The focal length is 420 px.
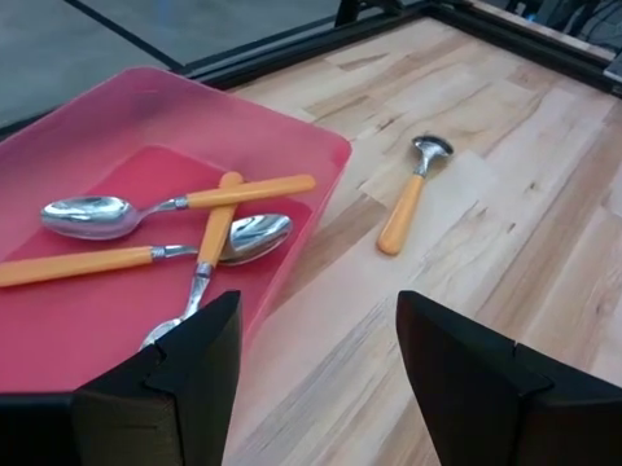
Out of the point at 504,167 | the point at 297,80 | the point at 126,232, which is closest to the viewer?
the point at 126,232

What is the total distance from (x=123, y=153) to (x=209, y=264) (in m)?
0.140

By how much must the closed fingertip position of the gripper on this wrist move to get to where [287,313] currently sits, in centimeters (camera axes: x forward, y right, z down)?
(16.3, -1.8, 3.3)

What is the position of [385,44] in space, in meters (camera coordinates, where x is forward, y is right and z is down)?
(0.604, 0.104, -0.267)

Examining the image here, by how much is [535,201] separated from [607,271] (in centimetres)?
8.6

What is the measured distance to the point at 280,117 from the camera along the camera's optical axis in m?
0.307

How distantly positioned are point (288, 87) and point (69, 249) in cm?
29.9

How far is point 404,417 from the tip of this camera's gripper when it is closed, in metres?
0.164

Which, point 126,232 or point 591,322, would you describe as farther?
point 591,322

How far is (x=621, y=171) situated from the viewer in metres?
0.481

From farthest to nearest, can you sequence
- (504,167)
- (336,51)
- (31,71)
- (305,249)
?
(31,71), (336,51), (504,167), (305,249)

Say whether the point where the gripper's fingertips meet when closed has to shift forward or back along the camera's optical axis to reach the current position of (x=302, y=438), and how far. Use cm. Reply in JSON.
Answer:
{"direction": "forward", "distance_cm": 11.2}

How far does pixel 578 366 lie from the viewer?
0.947 feet

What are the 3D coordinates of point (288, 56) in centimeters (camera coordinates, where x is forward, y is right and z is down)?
(50.1, -2.8, -21.1)

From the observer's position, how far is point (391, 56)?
0.580m

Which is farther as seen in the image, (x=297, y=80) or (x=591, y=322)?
(x=297, y=80)

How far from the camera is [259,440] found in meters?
0.217

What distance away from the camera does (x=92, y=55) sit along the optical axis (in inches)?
78.79

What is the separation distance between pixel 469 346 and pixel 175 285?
8.81 inches

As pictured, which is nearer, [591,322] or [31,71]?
[591,322]

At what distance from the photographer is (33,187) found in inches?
10.55

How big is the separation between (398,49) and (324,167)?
371mm

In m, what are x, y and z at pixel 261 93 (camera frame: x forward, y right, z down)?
(0.451, -0.055, -0.150)

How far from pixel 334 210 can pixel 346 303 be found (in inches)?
3.56

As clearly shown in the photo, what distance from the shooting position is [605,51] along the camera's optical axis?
72.2cm

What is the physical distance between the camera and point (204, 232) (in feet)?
0.984

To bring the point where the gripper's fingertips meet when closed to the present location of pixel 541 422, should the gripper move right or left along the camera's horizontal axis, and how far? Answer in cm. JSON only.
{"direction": "right", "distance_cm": 2.9}
